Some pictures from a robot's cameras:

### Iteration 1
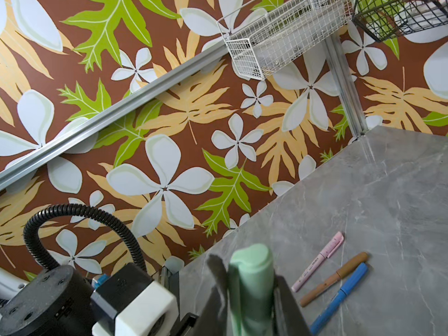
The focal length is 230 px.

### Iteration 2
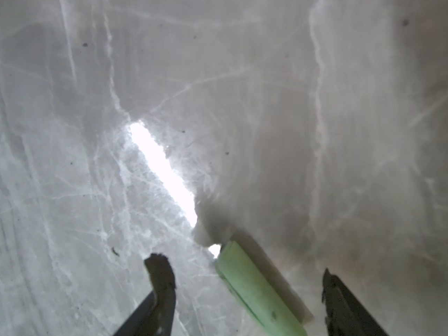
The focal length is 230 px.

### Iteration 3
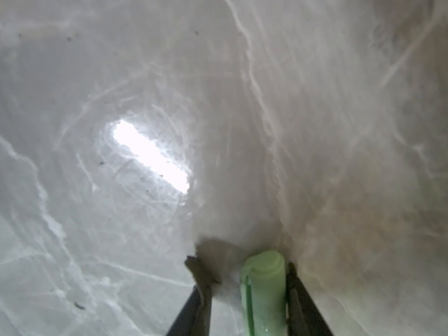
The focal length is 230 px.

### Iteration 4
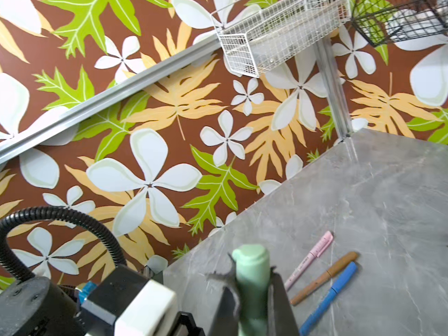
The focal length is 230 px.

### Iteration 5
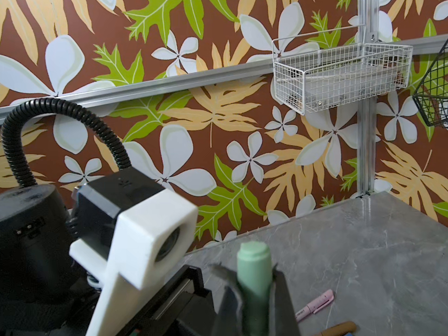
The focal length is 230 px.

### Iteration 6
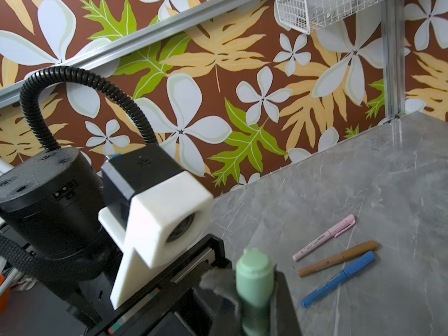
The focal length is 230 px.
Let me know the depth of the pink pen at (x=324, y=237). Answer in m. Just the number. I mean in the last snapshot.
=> 0.419
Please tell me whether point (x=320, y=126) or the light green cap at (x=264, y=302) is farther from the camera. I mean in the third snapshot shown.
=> light green cap at (x=264, y=302)
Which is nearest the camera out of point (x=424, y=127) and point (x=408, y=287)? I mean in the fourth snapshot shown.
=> point (x=408, y=287)
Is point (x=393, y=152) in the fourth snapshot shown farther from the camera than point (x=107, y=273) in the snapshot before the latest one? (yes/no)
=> yes
